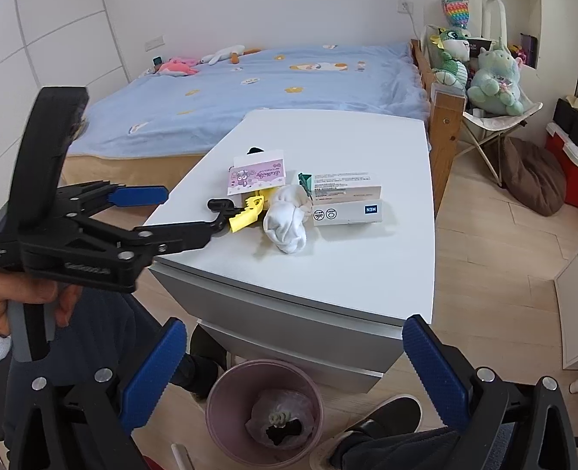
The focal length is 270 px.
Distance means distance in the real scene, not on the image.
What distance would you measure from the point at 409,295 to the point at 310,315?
9.9cm

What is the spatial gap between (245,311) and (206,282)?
0.06 m

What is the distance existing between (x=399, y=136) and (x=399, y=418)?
56.8 cm

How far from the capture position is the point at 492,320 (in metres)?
0.59

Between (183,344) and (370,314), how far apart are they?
0.15m

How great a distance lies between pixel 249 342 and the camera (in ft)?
1.39

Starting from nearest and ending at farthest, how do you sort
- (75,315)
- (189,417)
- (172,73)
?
1. (75,315)
2. (189,417)
3. (172,73)

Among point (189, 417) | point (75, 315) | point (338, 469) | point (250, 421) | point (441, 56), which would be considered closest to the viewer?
point (75, 315)

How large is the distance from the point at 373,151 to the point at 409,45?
4.030 ft

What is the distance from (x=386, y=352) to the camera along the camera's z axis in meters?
0.26

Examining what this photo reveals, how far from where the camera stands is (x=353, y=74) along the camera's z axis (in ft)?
2.99

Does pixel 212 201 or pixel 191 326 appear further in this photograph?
pixel 191 326

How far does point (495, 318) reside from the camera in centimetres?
58.7

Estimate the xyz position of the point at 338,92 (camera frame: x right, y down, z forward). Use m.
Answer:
(0.158, -0.463, 0.760)

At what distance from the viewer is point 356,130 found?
1.309 ft

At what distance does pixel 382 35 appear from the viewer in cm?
111.6

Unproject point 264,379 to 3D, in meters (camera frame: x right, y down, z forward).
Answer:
(-0.054, 0.310, 0.509)

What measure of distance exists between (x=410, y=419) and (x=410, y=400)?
4.9 cm

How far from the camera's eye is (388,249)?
9.33 inches

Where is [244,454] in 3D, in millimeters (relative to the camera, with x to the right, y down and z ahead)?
(-84, 398, 356)

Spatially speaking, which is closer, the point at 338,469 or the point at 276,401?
the point at 338,469

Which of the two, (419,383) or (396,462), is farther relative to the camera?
(419,383)

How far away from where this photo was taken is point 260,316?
29.9cm
